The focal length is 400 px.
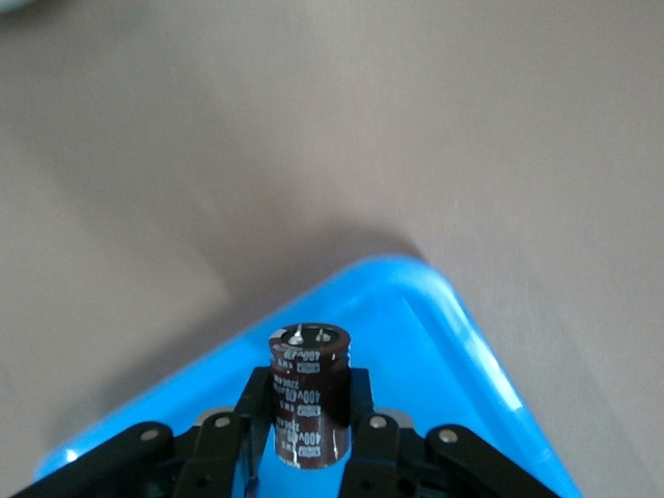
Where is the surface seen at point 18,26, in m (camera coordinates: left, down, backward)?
(0.155, -0.111, -0.196)

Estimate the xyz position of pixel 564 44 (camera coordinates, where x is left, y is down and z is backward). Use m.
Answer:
(-0.108, -0.099, -0.187)

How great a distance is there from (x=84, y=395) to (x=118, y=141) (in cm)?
15.3

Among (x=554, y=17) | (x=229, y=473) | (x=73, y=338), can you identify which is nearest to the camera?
(x=229, y=473)

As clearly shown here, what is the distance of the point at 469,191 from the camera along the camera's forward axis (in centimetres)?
20.4

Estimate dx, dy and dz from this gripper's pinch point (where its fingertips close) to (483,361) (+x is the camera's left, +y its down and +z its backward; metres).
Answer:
(-0.080, -0.011, -0.024)

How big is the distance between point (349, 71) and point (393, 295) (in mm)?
110

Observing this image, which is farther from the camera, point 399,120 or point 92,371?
point 92,371

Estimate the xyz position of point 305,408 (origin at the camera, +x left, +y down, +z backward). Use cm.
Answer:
(1.0, 5.3, -13.6)

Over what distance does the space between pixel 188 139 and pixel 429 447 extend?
0.179m

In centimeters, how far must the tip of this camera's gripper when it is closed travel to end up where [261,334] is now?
4.2

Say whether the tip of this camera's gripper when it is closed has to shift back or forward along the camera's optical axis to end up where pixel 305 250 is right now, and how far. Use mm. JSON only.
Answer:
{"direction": "forward", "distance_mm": 51}

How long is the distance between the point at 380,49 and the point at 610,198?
0.138m

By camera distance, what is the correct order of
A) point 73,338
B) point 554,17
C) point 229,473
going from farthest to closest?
1. point 73,338
2. point 554,17
3. point 229,473

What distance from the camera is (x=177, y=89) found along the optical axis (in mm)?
200

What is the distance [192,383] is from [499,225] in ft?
0.569

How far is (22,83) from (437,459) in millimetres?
252

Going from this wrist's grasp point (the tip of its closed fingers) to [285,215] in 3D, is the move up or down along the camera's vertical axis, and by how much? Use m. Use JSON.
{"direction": "up", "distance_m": 0.082}

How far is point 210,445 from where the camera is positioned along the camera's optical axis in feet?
0.352

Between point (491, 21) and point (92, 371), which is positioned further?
point (92, 371)

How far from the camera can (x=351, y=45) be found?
7.56 inches

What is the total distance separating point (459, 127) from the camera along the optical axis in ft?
0.649

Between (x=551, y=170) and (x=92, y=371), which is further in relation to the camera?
(x=92, y=371)

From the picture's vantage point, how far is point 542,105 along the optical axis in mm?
194

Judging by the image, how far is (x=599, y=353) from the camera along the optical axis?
0.220 m

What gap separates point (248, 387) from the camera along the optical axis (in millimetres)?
144

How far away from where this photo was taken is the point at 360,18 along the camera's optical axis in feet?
0.620
